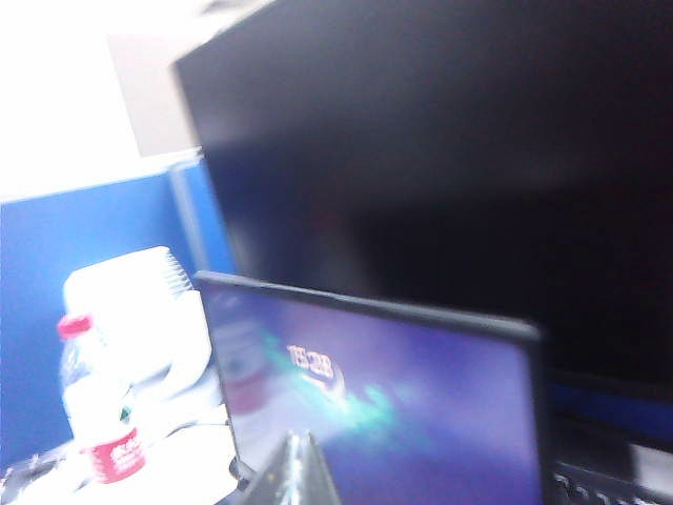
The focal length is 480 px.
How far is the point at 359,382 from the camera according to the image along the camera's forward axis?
31.8 centimetres

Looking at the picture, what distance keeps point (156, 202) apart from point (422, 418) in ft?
2.629

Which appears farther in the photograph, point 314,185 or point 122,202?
point 122,202

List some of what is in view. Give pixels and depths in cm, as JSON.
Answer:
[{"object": "red cap", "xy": [75, 326], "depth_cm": 52.0}]

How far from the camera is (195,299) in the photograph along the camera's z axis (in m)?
0.751

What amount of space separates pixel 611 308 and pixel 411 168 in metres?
0.183

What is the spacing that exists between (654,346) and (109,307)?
66.9cm

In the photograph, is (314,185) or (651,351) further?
(314,185)

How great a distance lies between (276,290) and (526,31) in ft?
0.816

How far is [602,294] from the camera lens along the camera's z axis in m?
0.334

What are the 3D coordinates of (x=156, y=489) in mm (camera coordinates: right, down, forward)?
(-219, 280, 564)

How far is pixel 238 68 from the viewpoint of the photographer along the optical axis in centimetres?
51.1

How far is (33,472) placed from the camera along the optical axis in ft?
2.118

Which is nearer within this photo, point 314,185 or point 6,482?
point 314,185

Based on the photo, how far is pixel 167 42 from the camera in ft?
5.505

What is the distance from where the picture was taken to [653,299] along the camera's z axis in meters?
0.313

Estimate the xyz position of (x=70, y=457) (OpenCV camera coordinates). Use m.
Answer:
(-0.378, 0.287, 0.667)

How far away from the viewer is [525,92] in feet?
1.065
